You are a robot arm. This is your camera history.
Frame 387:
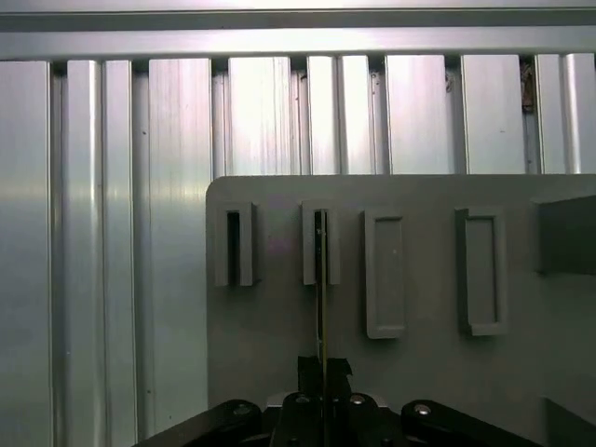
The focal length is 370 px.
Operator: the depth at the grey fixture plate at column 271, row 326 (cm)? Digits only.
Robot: 17
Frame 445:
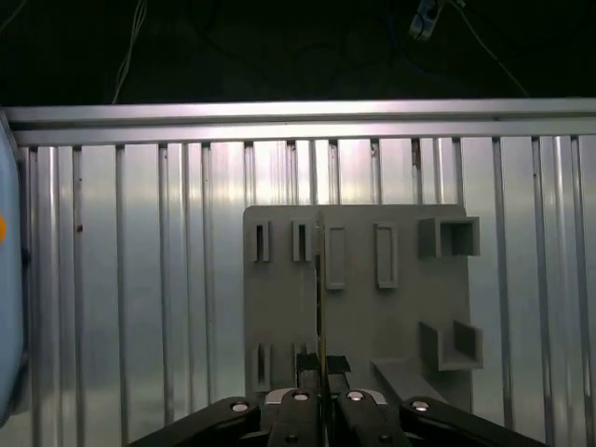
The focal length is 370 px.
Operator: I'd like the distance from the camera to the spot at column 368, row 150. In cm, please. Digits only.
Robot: 35
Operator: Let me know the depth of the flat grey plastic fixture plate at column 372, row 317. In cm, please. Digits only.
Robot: 34
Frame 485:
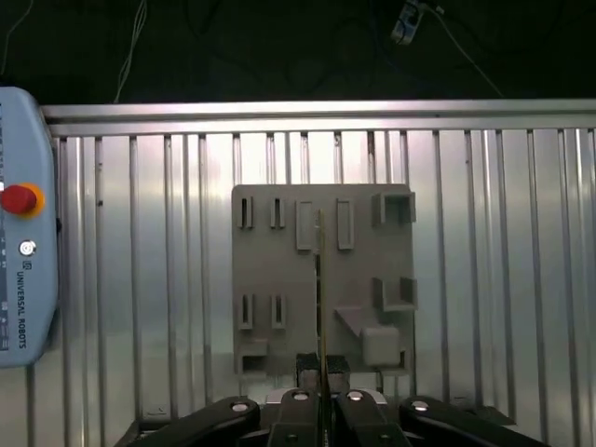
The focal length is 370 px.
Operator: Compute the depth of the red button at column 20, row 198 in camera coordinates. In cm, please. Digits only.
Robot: 36
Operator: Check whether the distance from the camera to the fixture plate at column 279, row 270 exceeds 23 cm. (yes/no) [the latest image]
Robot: Yes
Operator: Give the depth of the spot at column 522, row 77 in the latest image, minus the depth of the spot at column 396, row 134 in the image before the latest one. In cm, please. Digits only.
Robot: 95
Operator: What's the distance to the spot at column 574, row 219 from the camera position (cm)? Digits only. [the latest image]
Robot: 44
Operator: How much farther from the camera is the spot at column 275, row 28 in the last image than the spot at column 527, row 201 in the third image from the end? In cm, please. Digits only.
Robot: 107
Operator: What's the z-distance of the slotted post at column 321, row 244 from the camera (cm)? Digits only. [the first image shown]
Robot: 15
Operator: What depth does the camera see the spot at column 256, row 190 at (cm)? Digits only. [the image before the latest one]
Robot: 34
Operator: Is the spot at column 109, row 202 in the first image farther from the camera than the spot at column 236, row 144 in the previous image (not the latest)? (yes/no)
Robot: No
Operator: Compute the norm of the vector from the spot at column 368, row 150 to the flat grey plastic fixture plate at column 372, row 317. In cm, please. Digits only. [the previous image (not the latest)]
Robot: 16
